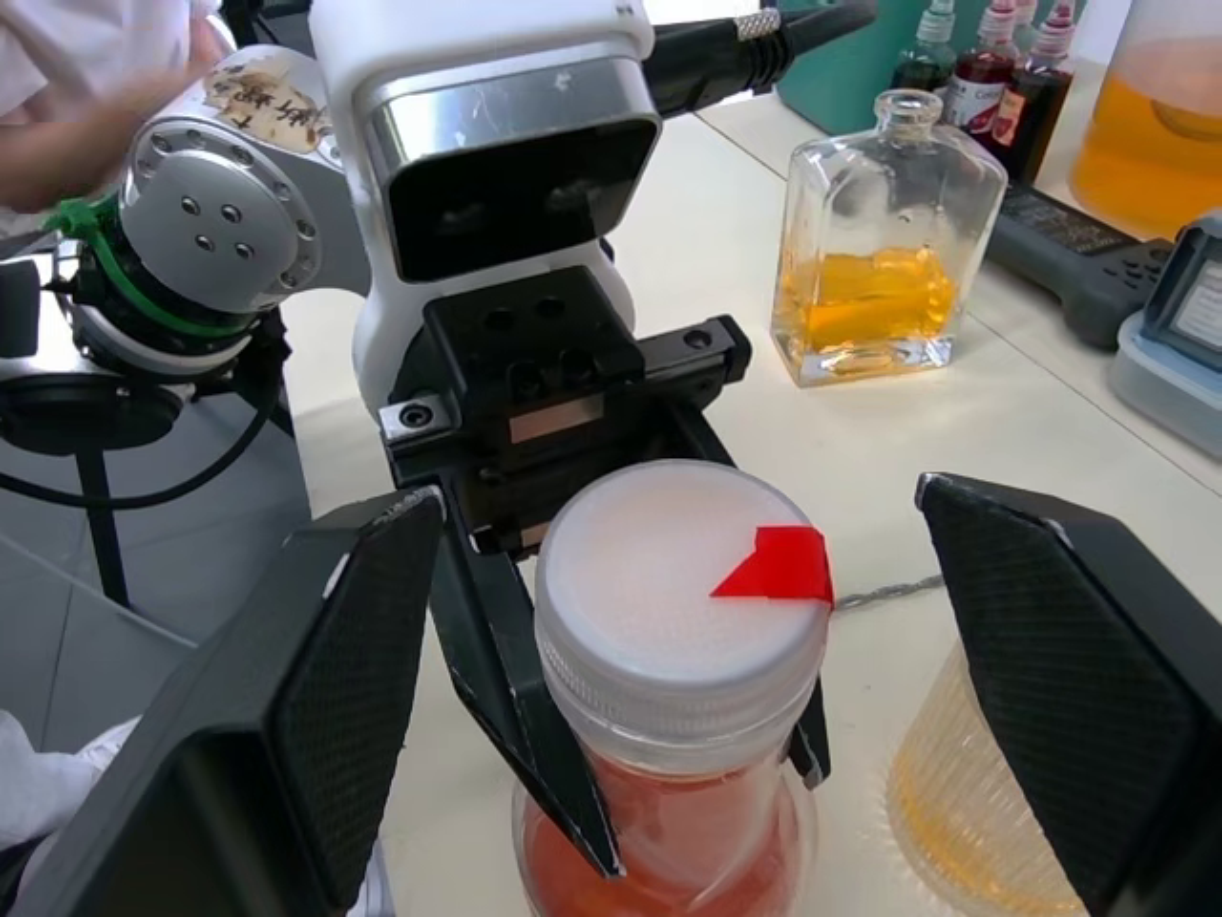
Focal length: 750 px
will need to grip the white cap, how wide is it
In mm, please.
39
